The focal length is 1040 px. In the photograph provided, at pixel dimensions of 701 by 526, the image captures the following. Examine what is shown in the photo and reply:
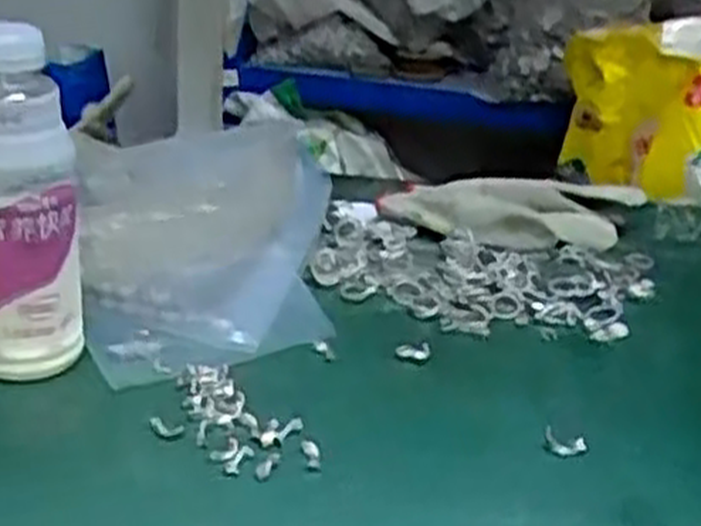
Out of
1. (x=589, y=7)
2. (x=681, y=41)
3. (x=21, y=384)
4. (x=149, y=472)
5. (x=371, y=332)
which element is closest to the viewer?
(x=149, y=472)

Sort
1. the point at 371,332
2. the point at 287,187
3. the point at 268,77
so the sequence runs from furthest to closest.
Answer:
the point at 268,77, the point at 287,187, the point at 371,332

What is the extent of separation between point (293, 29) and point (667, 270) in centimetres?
134.0

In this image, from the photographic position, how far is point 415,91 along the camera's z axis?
2.107 meters

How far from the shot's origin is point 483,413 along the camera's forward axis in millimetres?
601

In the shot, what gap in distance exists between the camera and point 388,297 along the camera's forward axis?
727 millimetres

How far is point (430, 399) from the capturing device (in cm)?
60.8

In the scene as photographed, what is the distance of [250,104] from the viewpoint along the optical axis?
199.7 centimetres

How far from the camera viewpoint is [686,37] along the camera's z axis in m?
1.569

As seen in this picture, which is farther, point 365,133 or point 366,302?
point 365,133

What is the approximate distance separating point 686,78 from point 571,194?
2.902 ft

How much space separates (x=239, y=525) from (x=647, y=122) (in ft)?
4.468

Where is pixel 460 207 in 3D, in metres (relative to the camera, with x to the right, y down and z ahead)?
(0.085, -0.043, 0.819)

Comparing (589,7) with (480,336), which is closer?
(480,336)

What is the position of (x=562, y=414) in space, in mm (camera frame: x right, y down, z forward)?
(123, 88, 612)

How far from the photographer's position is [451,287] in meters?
0.735

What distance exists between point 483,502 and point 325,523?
8.4 centimetres

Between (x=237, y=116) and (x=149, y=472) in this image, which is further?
(x=237, y=116)

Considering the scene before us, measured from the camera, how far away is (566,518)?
1.734 ft

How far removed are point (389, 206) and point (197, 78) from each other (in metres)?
0.281

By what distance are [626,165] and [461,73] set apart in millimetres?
451

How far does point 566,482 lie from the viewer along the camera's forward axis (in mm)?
557

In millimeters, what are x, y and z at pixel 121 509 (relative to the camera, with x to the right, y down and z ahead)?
(-111, 119, 497)
